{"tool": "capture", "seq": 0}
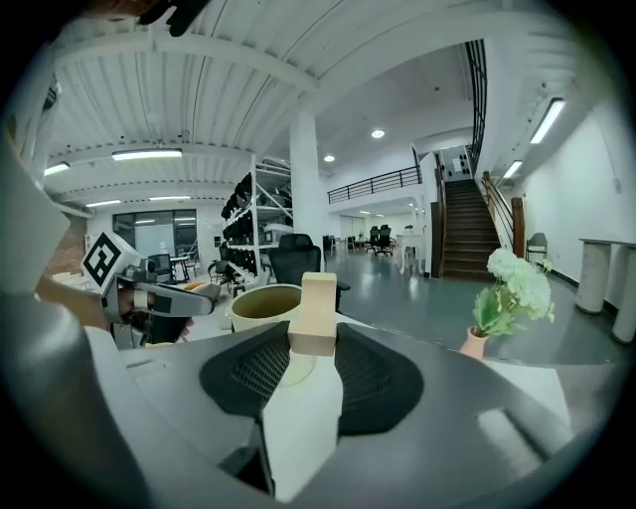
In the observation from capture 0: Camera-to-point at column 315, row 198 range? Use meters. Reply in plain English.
Seen from the camera, the point at column 315, row 198 lies at a depth of 1.59 meters.

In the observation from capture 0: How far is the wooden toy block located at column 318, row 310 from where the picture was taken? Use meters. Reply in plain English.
Along the camera's viewing axis, the wooden toy block located at column 318, row 310 is 0.11 meters out.

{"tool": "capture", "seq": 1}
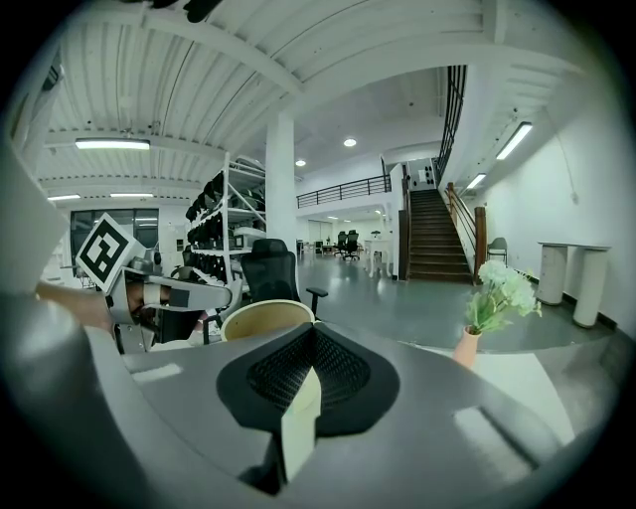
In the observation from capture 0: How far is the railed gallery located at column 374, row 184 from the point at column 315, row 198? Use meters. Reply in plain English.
The Euclidean distance from the railed gallery located at column 374, row 184 to the point at column 315, row 198 measures 5.30 meters.

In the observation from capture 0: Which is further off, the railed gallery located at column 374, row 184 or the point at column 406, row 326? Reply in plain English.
Between the railed gallery located at column 374, row 184 and the point at column 406, row 326, the one lying at greater depth is the railed gallery located at column 374, row 184.

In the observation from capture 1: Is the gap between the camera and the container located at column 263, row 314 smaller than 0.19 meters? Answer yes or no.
No

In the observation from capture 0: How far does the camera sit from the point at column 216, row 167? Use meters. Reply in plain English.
The point at column 216, row 167 has a depth from the camera of 2.80 meters.

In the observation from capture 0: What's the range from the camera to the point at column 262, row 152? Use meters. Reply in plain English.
The point at column 262, row 152 has a depth from the camera of 2.28 meters.

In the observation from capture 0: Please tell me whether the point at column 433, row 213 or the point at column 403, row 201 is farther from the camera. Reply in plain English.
Between the point at column 403, row 201 and the point at column 433, row 213, the one that lies farther from the camera is the point at column 403, row 201.

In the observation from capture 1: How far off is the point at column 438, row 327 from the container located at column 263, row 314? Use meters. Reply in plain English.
A string stretched from the container located at column 263, row 314 to the point at column 438, row 327 would measure 1.59 meters.

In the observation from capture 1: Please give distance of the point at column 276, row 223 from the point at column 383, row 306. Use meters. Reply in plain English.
The estimated distance from the point at column 383, row 306 to the point at column 276, row 223 is 1.56 meters.

